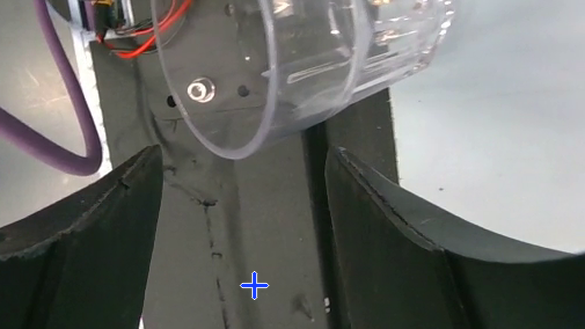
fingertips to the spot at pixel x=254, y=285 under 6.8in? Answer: Yes
